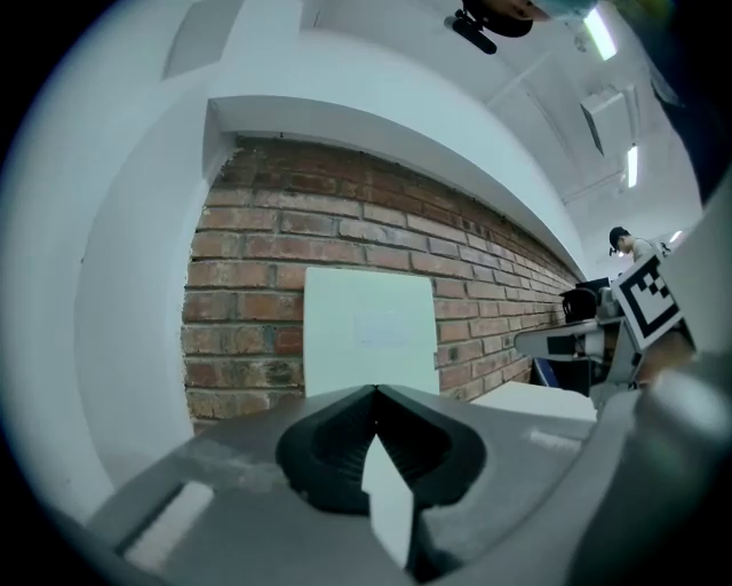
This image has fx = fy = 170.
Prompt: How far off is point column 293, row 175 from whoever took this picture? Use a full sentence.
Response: Point column 293, row 175 lies at roughly 32.8 centimetres from the camera.

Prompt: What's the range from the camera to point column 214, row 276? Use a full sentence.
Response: In this image, the depth of point column 214, row 276 is roughly 24.5 centimetres.

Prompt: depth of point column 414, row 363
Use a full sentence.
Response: From the viewpoint of this photo, point column 414, row 363 is 28.6 centimetres away.

